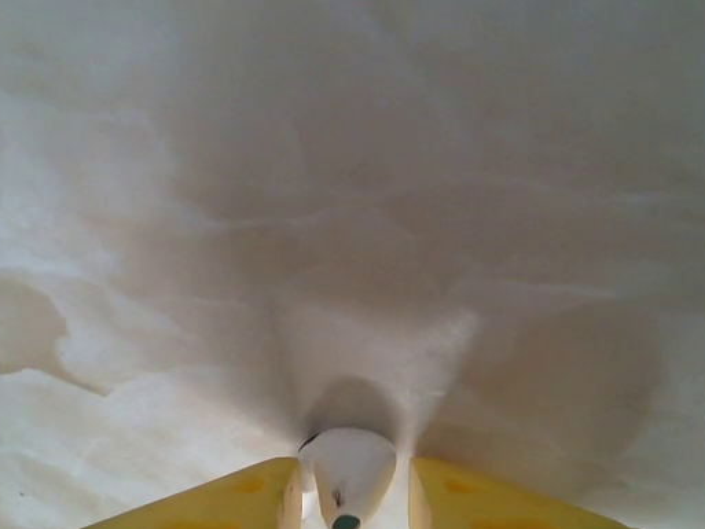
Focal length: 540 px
Input: Please report the distance between the lens and the spot at pixel <179, 371>. Use millimetres.
Output: 96
Input: Give the depth of the spot at pixel <127, 326> relative to the camera. Use millimetres.
Output: 94
Input: Is the separation between the spot at pixel <385, 187> and the camera under 33mm? Return a boolean.
Output: False
